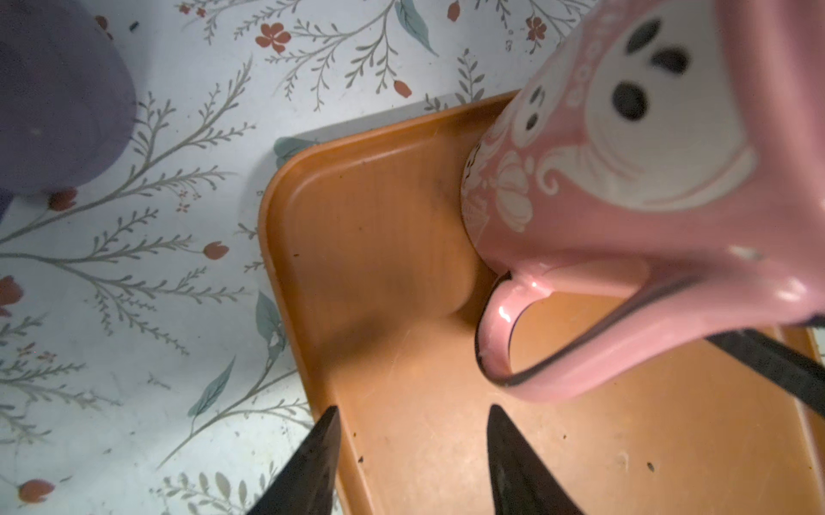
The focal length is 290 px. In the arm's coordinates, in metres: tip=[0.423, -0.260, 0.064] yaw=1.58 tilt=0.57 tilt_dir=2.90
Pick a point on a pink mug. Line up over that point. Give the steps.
Pink mug: pixel (651, 154)
Going straight down, the gripper lands at: (396, 381)
Gap right in the picture ≈ 0.036 m
Gap up in the picture ≈ 0.064 m
Picture right, in the arm's axes = (cos(yaw), sin(yaw)) = (cos(1.58), sin(1.58)) = (-0.009, 1.000)
Picture up, in the arm's axes = (-sin(yaw), cos(yaw)) = (-1.000, -0.009)
Move = gap right × picture right + gap up × picture up = 0.036 × (-0.009, 1.000) + 0.064 × (-1.000, -0.009) = (-0.064, 0.035) m
Target = tip + move = (0.423, -0.260) + (-0.064, 0.035) = (0.359, -0.225) m
Length of the move = √((-0.064)² + 0.035²) = 0.073 m
Already lined up (within 0.02 m)? 0.073 ≥ 0.02, so no
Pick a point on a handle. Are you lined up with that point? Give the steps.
Handle: pixel (700, 299)
Going straight down, the gripper lands at: (396, 381)
Gap right in the picture ≈ 0.048 m
Gap up in the picture ≈ 0.040 m
Picture right, in the arm's axes = (cos(yaw), sin(yaw)) = (cos(1.58), sin(1.58)) = (-0.009, 1.000)
Picture up, in the arm's axes = (-sin(yaw), cos(yaw)) = (-1.000, -0.009)
Move = gap right × picture right + gap up × picture up = 0.048 × (-0.009, 1.000) + 0.040 × (-1.000, -0.009) = (-0.040, 0.048) m
Target = tip + move = (0.423, -0.260) + (-0.040, 0.048) = (0.383, -0.212) m
Length of the move = √((-0.040)² + 0.048²) = 0.062 m
Lined up (within 0.02 m)? 0.062 ≥ 0.02, so no
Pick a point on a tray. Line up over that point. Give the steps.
Tray: pixel (689, 437)
Going straight down, the gripper lands at: (396, 381)
Gap right in the picture ≈ 0.167 m
Gap up in the picture ≈ -0.040 m
Picture right, in the arm's axes = (cos(yaw), sin(yaw)) = (cos(1.58), sin(1.58)) = (-0.009, 1.000)
Picture up, in the arm's axes = (-sin(yaw), cos(yaw)) = (-1.000, -0.009)
Move = gap right × picture right + gap up × picture up = 0.167 × (-0.009, 1.000) + (-0.040) × (-1.000, -0.009) = (0.038, 0.167) m
Target = tip + move = (0.423, -0.260) + (0.038, 0.167) = (0.461, -0.093) m
Length of the move = √(0.038² + 0.167²) = 0.171 m
Already lined up (within 0.02 m)? 0.171 ≥ 0.02, so no
